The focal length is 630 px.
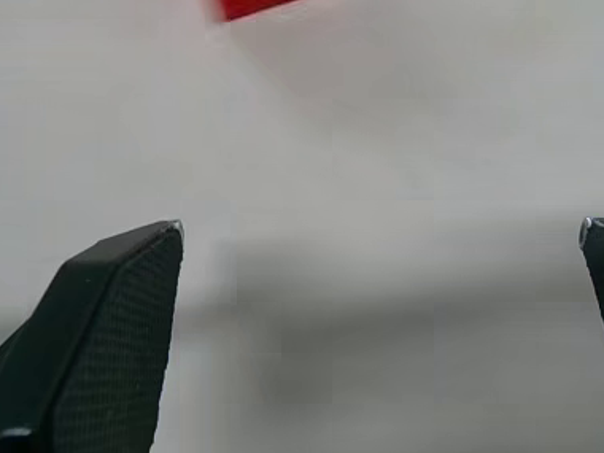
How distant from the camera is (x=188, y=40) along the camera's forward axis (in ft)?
0.443

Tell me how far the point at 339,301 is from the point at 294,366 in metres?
0.014

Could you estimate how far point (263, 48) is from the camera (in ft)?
0.438

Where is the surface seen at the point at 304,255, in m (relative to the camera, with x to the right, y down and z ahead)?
(0.001, 0.005, 0.115)

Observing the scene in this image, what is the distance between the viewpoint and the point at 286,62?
0.132m

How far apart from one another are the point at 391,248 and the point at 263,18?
6.0 cm

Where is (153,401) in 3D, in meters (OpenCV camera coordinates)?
(-0.020, 0.024, 0.088)

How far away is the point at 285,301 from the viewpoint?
0.363 ft

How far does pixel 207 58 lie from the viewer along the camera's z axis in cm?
13.3

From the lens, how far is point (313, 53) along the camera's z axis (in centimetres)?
13.2

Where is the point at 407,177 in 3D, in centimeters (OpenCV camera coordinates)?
(2.0, -1.0, 12.0)

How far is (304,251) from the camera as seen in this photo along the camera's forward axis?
11.5 cm

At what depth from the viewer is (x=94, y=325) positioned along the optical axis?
6.9 cm

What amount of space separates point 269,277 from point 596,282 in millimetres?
54

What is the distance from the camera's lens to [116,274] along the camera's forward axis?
0.074 meters
